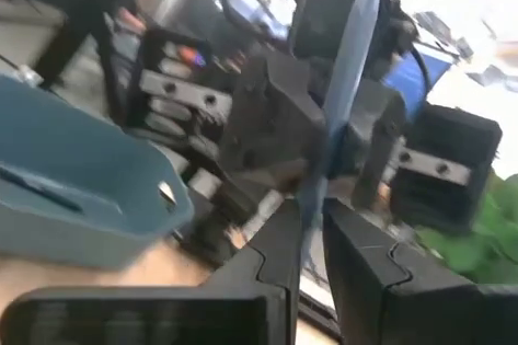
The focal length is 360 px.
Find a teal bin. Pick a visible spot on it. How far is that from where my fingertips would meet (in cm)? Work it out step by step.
Where the fingertips would meet: at (311, 210), depth ≈ 10.9 cm
Teal bin: at (55, 191), depth ≈ 50.0 cm
Forward = object depth - fingertip depth = 50.0 - 10.9 = 39.1 cm
Right of the fingertips ≈ -32.5 cm
Down from the fingertips ≈ 4.0 cm
Distance = √(forward² + right² + down²) = √(39.1² + (-32.5)² + 4.0²) = 51.0 cm
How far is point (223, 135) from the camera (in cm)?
15.5
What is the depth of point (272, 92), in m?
0.139
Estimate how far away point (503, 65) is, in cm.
403.8
